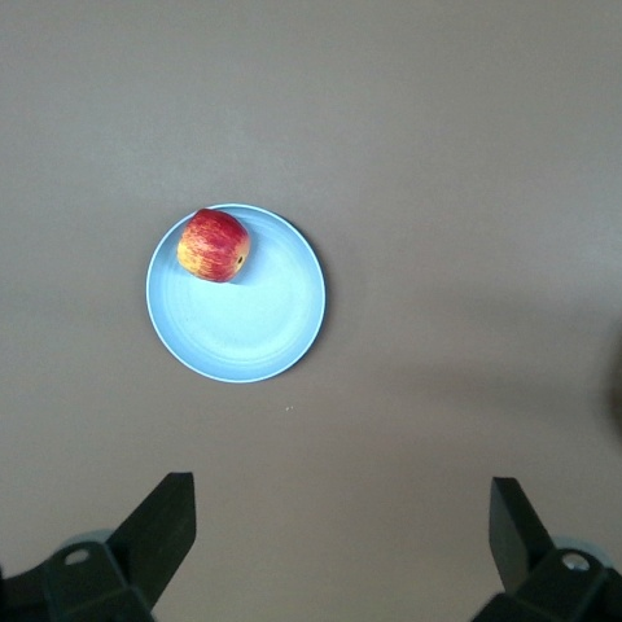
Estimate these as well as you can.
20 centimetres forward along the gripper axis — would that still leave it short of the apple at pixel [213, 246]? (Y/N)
Y
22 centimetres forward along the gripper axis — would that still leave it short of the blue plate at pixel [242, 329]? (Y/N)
Y
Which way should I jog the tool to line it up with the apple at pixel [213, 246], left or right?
left
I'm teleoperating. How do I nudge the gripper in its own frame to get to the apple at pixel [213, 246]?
left: 15.2 centimetres; up: 10.2 centimetres; forward: 34.9 centimetres
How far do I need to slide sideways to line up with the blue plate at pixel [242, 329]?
left: 14.3 centimetres
